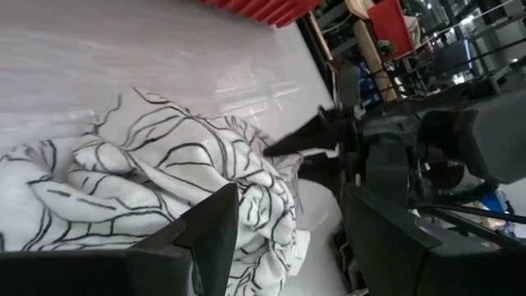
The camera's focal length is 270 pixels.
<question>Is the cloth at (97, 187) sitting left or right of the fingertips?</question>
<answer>left</answer>
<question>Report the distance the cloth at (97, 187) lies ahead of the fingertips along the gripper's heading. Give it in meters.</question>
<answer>0.036 m</answer>
